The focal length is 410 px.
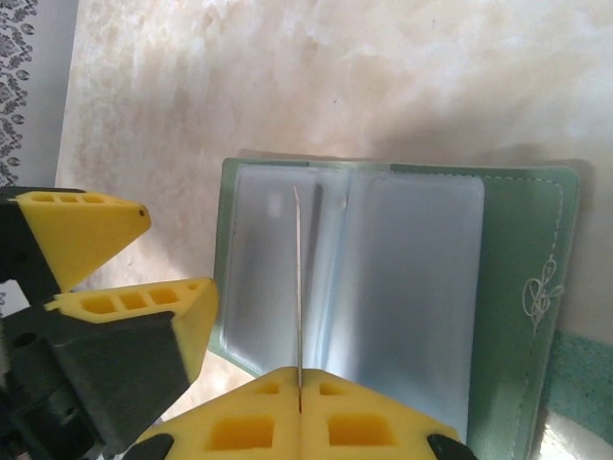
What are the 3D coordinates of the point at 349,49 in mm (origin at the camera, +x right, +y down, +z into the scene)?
(18, -74, 166)

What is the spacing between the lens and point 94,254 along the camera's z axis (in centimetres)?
22.1

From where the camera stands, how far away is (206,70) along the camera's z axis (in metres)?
0.25

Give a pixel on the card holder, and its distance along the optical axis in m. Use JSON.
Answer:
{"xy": [403, 284], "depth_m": 0.135}

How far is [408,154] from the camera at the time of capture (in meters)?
0.14

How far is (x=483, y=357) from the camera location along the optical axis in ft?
0.39

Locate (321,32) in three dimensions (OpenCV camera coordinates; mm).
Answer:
(7, -87, 179)

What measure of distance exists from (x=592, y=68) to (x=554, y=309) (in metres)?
0.06

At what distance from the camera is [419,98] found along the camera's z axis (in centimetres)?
14.1

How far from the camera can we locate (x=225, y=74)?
0.775ft

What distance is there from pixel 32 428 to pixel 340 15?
0.19 metres

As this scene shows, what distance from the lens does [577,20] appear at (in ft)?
0.35

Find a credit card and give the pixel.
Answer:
(298,284)

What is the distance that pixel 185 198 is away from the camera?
0.26 metres

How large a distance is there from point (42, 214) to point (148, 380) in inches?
4.44

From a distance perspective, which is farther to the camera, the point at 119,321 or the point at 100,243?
the point at 100,243

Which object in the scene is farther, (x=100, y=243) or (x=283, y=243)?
(x=100, y=243)

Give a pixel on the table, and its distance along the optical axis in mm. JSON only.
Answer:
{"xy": [382, 69], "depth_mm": 154}

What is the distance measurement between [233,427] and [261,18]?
204 mm

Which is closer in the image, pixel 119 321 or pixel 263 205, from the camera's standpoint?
pixel 119 321
